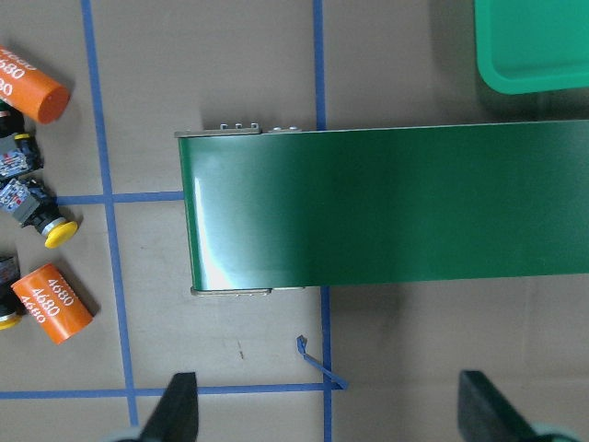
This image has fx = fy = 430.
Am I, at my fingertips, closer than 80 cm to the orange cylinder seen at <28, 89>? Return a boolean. true
